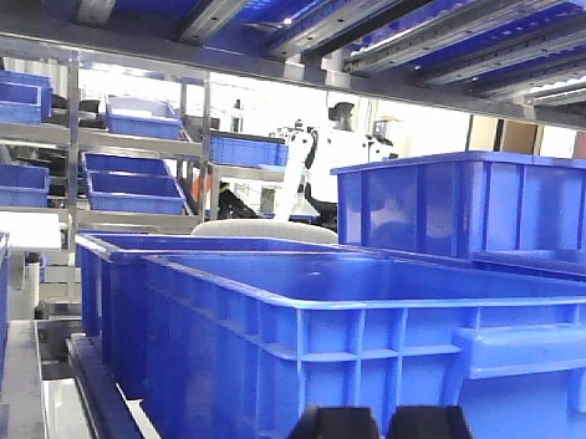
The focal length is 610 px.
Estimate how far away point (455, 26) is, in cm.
89.9
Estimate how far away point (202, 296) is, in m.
0.46
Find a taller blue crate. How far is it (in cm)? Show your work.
Pixel: (479, 205)
Endpoints: (481, 152), (481, 251)
Size in pixels = 251 − 152 = 99 px
True size ≈ 14.6 cm
Distance from the camera = focal length × true size ÷ size in pixels = 610 × 14.6 ÷ 99 = 90.0 cm
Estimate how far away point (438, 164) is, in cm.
96.4
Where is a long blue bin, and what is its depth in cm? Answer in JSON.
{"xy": [397, 374], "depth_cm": 34.1}
